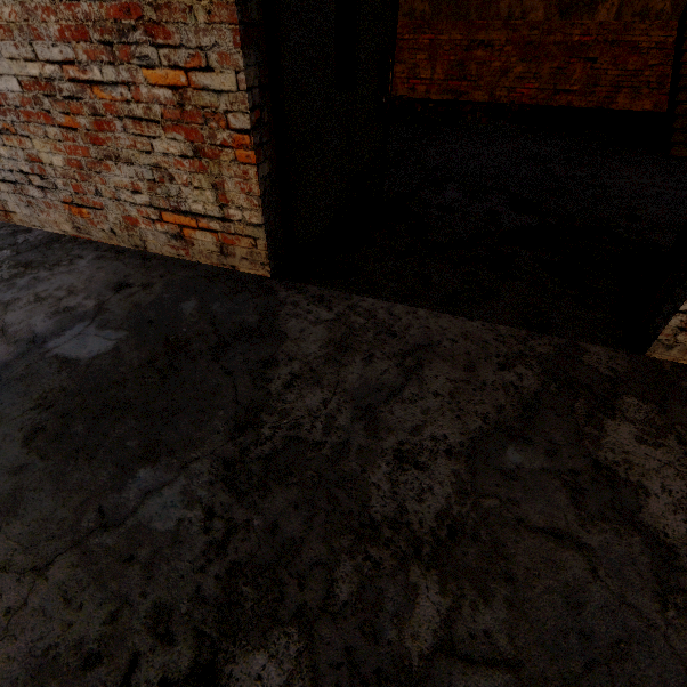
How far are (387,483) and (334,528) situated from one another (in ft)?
0.92

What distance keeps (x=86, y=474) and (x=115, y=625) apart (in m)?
0.62

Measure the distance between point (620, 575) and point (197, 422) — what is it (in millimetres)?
1752

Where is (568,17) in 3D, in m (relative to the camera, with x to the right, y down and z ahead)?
(3.97, -5.76, 6.41)

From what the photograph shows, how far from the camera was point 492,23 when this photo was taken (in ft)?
25.9

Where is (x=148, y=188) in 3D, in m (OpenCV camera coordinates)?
(-1.40, -1.11, 2.56)

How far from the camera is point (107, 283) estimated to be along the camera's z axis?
2609mm

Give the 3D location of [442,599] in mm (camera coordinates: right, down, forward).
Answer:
(323, 843, 1232)

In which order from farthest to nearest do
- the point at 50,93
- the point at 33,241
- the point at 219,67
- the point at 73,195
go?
the point at 33,241 > the point at 73,195 > the point at 50,93 > the point at 219,67

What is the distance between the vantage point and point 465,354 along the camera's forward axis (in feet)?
6.94

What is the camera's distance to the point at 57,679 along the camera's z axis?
1059 mm

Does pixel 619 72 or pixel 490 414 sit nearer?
pixel 490 414

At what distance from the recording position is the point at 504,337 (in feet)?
7.34

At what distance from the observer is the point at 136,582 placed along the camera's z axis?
1.24m

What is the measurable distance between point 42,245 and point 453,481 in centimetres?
364

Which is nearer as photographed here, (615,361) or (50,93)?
(615,361)

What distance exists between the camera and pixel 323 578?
4.16 ft

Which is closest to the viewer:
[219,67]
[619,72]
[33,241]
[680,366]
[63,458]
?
[63,458]

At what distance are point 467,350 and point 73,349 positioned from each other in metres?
2.28

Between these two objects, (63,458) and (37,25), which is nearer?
(63,458)

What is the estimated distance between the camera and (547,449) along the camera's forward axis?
65.5 inches

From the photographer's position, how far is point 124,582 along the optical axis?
4.07 ft

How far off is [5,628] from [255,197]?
224 centimetres
